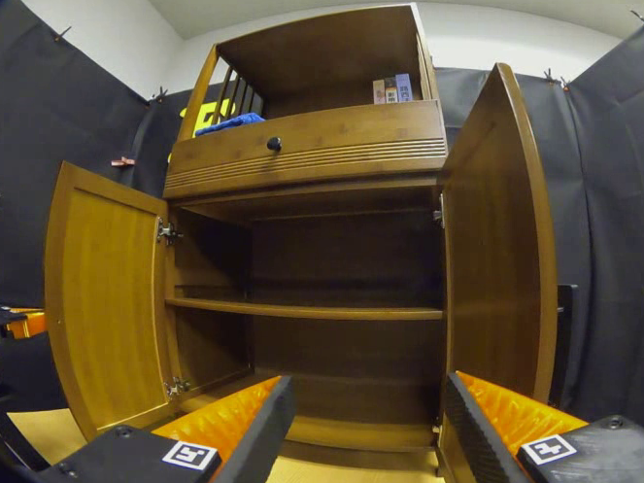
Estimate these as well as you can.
Judge whether point (540, 26) lies more than 61 cm away from the camera.
yes
Can you tell how far point (186, 299) is from the camera?
58.5 cm
From this vantage point, how far off is point (580, 411)?
64.8 cm
farther from camera: point (472, 279) or point (365, 243)?
point (365, 243)
Does the camera see point (157, 145) from a shorter distance than point (257, 12)?
yes
